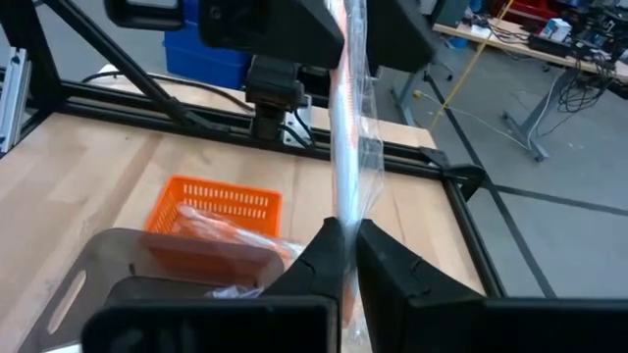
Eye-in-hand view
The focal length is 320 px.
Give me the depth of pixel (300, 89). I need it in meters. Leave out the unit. 0.54
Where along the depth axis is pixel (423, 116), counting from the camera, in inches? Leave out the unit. 104
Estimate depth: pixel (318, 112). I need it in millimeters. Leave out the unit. 710
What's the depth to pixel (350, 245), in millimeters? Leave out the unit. 94
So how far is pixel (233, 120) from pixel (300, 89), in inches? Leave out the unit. 6
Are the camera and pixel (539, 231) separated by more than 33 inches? yes
